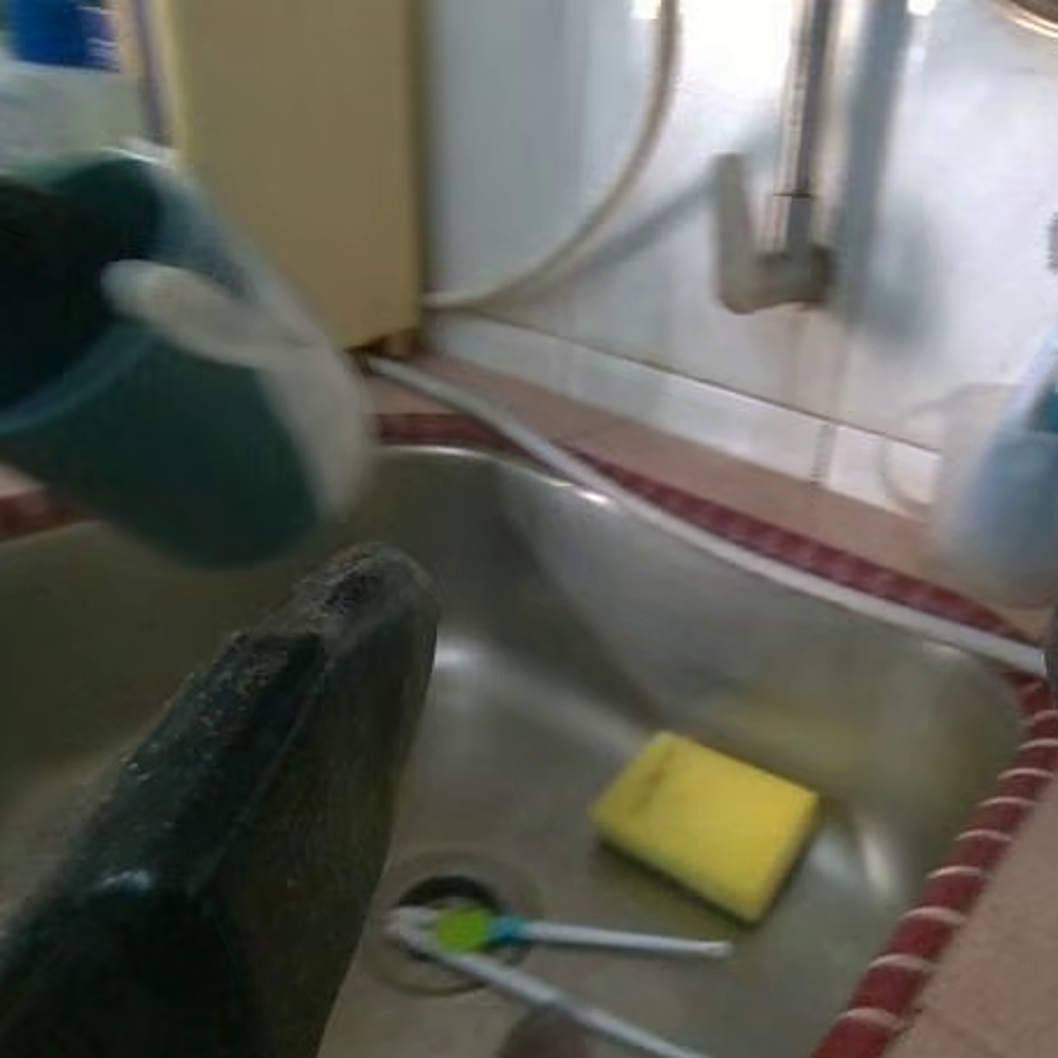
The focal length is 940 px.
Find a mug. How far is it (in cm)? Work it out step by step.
Position in the image: (218, 454)
Endpoints: (72, 496), (261, 261)
Size in pixels = √((261 - 72)² + (496 - 261)²) = 302 px
Physical size ≈ 7.6 cm
Depth = focal length · physical size / size in pixels = 940 · 7.6 / 302 = 23.7 cm
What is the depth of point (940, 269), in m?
0.442
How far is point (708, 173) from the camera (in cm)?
50.0
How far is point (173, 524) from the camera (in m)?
0.254
